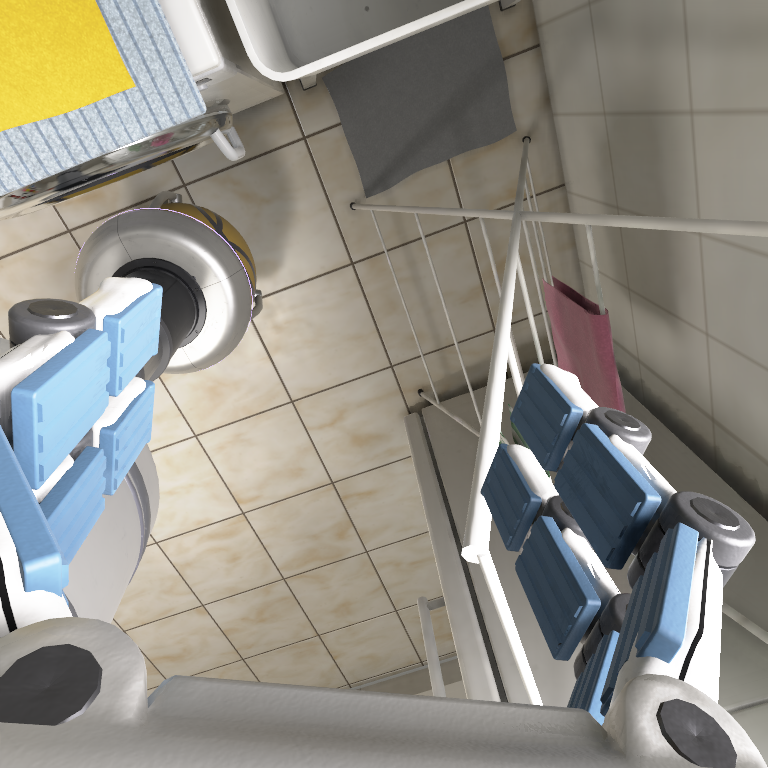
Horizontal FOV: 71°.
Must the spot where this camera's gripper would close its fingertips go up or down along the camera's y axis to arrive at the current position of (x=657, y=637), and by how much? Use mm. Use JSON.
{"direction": "down", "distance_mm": 25}

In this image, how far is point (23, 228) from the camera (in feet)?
4.544

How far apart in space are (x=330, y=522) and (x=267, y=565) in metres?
0.303

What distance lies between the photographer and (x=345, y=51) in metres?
0.538

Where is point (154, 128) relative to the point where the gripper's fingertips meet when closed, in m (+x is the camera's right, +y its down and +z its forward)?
(-0.225, -0.272, 0.403)

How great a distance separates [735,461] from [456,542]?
0.587m

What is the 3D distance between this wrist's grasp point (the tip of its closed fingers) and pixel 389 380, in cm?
152.2

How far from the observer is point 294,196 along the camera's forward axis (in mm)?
1405

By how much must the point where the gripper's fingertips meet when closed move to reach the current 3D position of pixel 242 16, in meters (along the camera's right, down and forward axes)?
(-0.128, -0.372, 0.380)

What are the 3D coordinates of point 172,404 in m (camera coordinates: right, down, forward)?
(-0.651, 0.063, 1.644)

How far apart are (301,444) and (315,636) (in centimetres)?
91.9

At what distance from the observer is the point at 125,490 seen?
0.506m

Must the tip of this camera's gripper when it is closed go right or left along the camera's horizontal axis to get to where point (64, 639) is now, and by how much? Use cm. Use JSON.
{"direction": "left", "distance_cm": 1.7}

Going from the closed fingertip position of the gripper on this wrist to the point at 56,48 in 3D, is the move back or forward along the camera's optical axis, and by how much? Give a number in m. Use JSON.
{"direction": "forward", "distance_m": 0.365}

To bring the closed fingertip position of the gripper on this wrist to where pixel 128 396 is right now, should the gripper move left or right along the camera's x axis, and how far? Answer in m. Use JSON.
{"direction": "left", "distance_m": 0.054}

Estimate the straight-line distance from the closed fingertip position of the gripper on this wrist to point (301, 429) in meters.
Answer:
1.600

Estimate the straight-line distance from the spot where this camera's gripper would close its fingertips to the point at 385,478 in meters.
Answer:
1.717

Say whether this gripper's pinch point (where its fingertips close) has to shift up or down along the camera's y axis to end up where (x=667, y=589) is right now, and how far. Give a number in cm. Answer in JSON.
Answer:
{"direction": "down", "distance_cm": 2.1}

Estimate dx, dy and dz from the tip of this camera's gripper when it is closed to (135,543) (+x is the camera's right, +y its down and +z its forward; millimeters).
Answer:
(-232, 148, 375)

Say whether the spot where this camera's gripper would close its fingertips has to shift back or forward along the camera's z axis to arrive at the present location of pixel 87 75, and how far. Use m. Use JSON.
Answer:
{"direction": "forward", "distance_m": 0.377}
